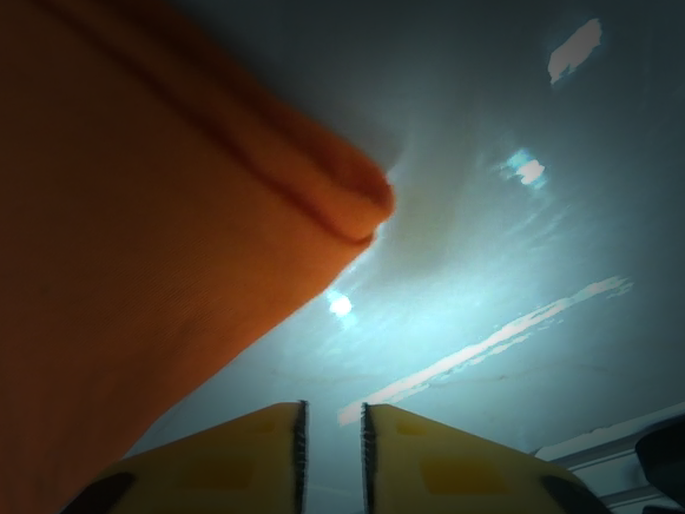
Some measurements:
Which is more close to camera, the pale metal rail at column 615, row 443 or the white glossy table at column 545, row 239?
the white glossy table
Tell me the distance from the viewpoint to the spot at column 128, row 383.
5.7 in
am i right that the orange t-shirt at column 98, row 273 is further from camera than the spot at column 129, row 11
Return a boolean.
true
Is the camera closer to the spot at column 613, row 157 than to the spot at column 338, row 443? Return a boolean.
true
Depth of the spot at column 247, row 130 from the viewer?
3.4 in
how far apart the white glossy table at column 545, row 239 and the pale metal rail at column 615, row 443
3.2 in
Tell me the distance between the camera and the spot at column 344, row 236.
3.8 in
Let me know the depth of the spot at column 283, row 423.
3.1 in
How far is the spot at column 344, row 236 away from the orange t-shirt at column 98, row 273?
2.5 in
